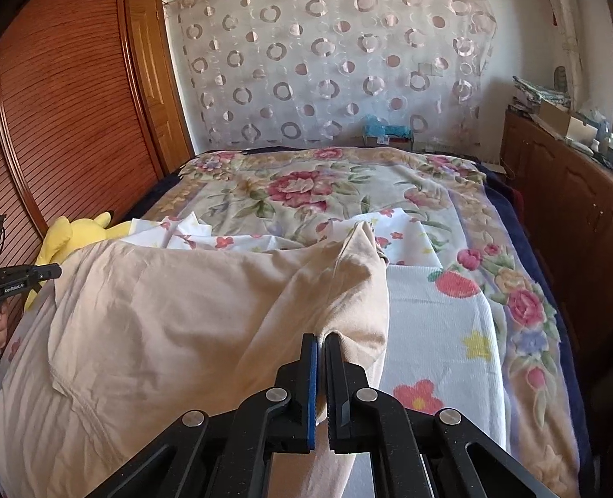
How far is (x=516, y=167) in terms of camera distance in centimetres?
125.1

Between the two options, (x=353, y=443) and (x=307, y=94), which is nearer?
(x=353, y=443)

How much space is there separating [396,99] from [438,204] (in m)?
1.11

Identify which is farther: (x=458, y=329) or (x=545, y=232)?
(x=545, y=232)

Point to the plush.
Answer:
(74, 236)

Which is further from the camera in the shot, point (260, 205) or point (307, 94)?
point (307, 94)

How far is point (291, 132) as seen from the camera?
1856 millimetres

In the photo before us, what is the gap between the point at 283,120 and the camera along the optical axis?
1.80 metres

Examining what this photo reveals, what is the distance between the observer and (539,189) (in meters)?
1.02

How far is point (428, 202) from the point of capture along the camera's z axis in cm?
86.4

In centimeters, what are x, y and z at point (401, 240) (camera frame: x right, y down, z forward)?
(25.9, -2.6, 70.9)

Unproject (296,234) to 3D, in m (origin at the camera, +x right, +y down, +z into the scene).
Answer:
(-0.031, -0.042, 0.807)

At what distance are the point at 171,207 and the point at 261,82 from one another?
47.99 inches

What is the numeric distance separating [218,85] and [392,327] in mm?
2093

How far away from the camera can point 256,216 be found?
0.91 metres

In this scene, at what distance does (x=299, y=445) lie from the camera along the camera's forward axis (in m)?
0.06

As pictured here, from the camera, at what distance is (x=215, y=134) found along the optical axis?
1.97 metres

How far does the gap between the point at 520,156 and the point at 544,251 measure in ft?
2.09
